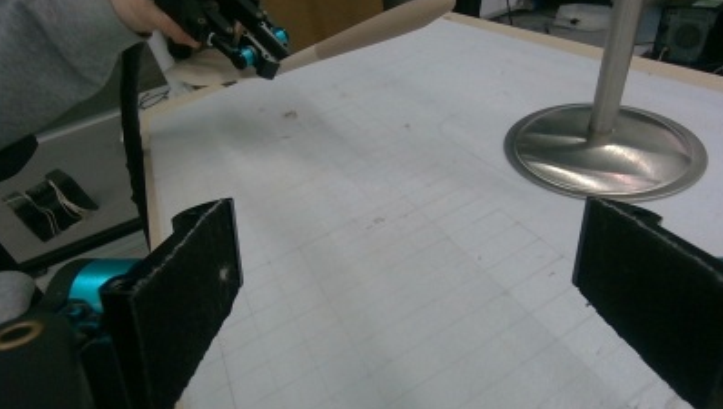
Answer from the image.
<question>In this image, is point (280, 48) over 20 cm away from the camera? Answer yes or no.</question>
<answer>Yes.</answer>
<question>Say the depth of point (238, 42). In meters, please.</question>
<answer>0.334 m.</answer>
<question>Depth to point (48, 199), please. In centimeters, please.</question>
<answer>162.7 cm.</answer>
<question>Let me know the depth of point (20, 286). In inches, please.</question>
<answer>12.7 in.</answer>
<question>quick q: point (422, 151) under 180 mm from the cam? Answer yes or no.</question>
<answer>No.</answer>
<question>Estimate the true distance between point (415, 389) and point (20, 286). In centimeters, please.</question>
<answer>32.9 cm.</answer>
